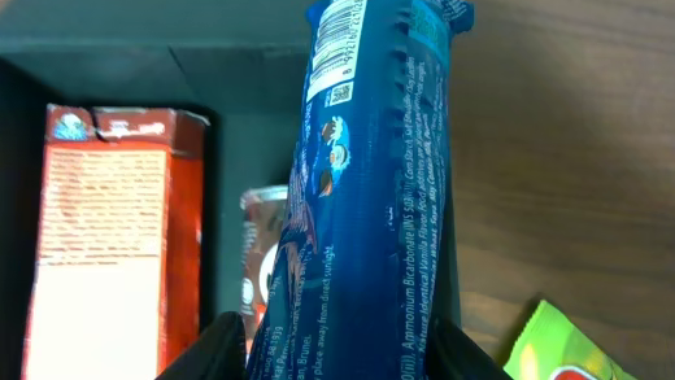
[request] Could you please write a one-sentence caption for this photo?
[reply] A gripper holds a packaged snack above a dark box with other packaged items in and around it.
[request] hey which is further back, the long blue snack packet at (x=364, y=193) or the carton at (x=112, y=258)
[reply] carton
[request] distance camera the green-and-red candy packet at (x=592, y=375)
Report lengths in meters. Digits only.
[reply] 0.222
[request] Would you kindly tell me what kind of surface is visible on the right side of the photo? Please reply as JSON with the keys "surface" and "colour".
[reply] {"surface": "wood-look surface", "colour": "brown"}
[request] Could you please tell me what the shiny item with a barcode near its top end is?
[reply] A snack packet
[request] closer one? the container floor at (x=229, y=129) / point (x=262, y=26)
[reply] point (x=262, y=26)
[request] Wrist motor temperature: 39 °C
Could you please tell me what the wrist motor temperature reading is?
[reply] The wrist motor temperature reading is 39 °C.
